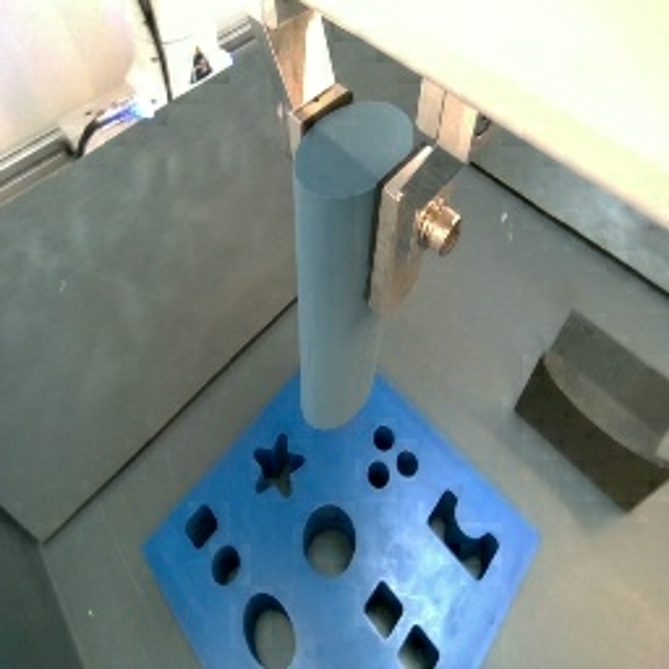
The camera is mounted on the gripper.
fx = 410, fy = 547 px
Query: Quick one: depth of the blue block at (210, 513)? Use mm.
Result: 349
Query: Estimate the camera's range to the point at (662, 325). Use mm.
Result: 474
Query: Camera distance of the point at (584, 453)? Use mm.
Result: 384
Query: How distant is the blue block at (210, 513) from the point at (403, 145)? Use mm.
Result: 299
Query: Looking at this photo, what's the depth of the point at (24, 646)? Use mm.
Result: 303
